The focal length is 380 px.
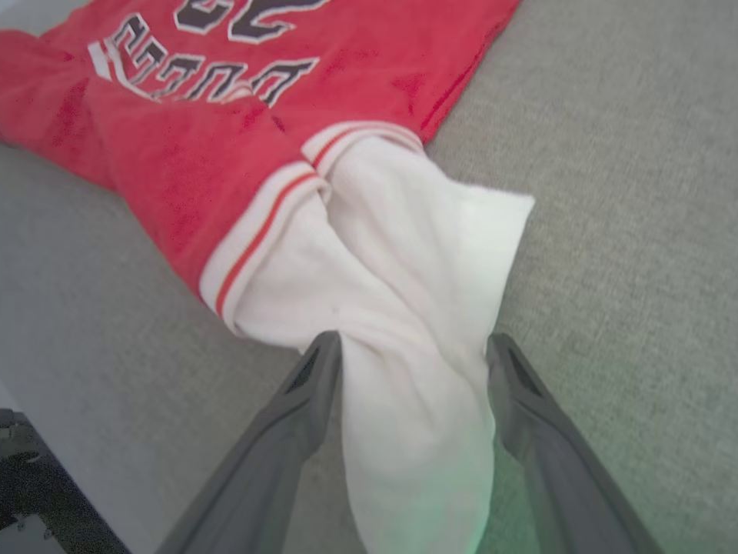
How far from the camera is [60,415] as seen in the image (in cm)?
15.1

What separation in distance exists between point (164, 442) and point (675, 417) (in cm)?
15.9

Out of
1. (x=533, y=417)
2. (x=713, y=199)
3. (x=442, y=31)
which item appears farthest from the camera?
(x=442, y=31)

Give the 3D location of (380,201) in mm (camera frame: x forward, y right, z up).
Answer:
(116, 4, 23)

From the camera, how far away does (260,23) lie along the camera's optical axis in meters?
0.227

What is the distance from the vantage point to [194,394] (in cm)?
13.9

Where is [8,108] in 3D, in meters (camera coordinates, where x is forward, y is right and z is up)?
(0.208, -0.189, 0.088)

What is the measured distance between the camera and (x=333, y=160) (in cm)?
12.1

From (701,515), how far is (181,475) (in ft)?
0.497

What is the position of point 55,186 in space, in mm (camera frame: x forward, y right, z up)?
(214, -166, 48)

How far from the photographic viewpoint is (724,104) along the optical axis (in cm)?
13.9

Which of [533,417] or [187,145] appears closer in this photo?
[533,417]

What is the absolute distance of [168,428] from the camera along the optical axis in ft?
0.448

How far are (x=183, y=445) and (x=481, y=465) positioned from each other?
9.7 centimetres

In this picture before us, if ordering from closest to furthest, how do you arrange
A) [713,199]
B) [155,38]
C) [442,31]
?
[713,199] → [442,31] → [155,38]

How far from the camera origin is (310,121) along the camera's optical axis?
133mm

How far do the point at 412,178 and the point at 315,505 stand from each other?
0.100 meters

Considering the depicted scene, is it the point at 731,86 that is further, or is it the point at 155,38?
the point at 155,38

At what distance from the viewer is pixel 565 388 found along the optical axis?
107 millimetres

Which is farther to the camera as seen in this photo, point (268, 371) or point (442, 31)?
point (442, 31)

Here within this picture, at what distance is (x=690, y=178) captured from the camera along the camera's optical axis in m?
0.126

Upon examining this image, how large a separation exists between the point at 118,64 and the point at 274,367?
0.227 m
